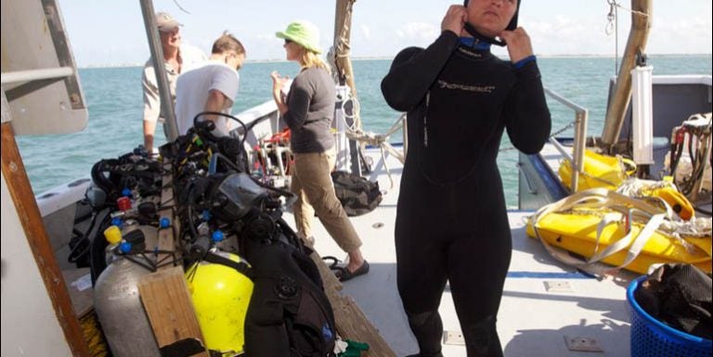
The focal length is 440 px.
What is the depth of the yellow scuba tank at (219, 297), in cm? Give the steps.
Edges: (212, 249), (243, 351)
Physical size ≈ 31.5 cm
Apparent size = sqrt((243 - 212)^2 + (351 - 249)^2) = 107 px
Distance = focal length * physical size / apparent size = 440 * 31.5 / 107 = 129.5 cm
